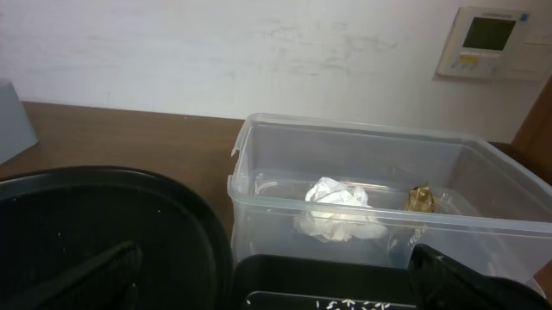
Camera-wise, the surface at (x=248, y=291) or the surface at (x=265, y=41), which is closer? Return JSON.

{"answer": "surface at (x=248, y=291)"}

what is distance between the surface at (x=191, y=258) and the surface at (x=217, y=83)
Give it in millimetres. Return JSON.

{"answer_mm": 394}

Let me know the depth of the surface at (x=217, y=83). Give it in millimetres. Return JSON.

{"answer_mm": 585}

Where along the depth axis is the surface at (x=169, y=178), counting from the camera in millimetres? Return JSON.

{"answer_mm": 374}

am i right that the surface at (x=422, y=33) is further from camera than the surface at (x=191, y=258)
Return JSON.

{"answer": true}

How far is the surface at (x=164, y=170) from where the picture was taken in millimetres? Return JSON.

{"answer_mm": 430}

